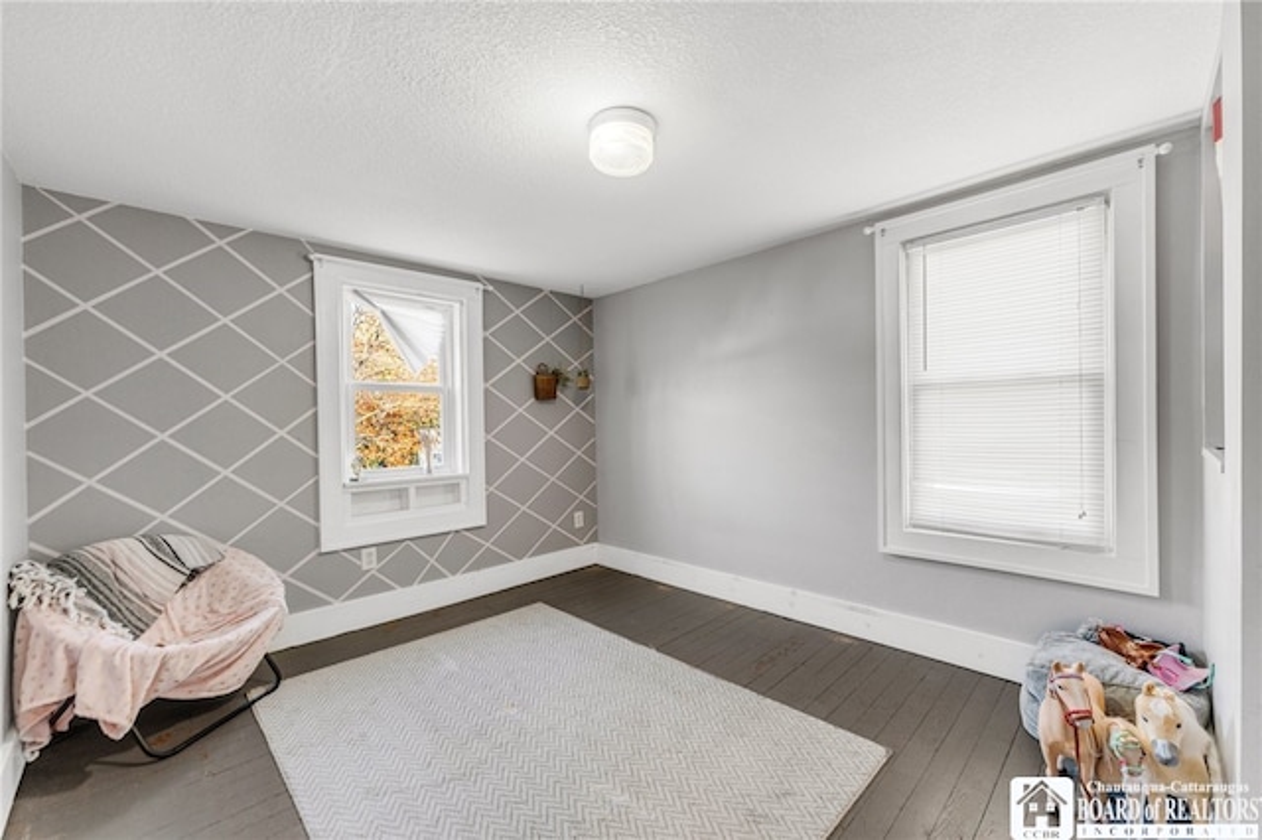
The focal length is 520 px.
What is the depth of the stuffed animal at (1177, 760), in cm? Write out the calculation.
Edge pixels: (1168, 686), (1192, 822)
Actual size: about 36.9 cm
Size in the image = sqrt((1192 - 1168)^2 + (822 - 686)^2) = 138 px
Distance from the camera = focal length * actual size / size in the image = 520 * 36.9 / 138 = 139.0 cm
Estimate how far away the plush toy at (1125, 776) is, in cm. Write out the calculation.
Edge pixels: (1123, 718), (1123, 819)
Actual size: about 28.0 cm
Size in the image = 819 - 718 = 101 px
Distance from the camera = focal length * actual size / size in the image = 520 * 28.0 / 101 = 144.2 cm
